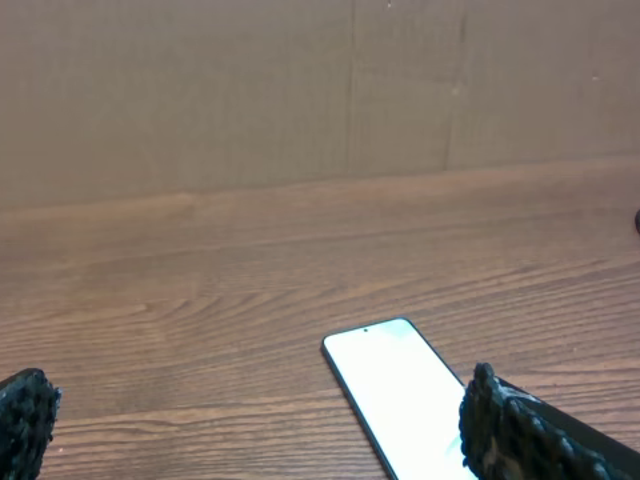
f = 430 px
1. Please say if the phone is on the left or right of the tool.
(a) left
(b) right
(b)
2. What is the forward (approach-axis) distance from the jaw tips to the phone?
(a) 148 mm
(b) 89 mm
(a)
